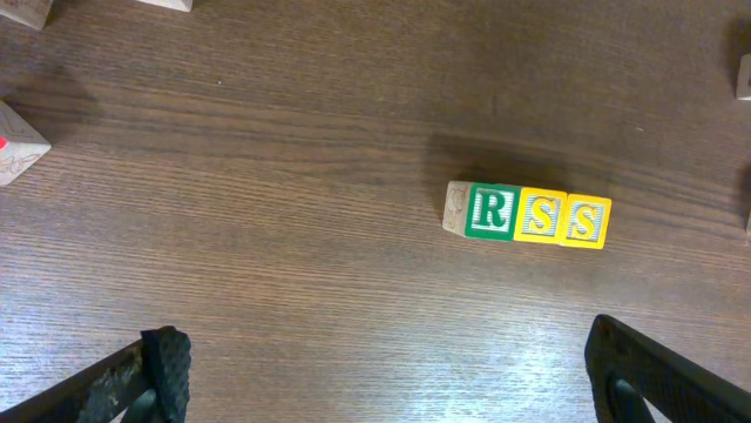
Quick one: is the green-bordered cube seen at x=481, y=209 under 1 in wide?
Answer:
No.
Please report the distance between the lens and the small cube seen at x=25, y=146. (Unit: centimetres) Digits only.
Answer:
16.8
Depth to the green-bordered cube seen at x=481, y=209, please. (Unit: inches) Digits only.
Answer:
8.1
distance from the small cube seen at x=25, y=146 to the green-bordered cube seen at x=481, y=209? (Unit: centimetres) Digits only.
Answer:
21.9
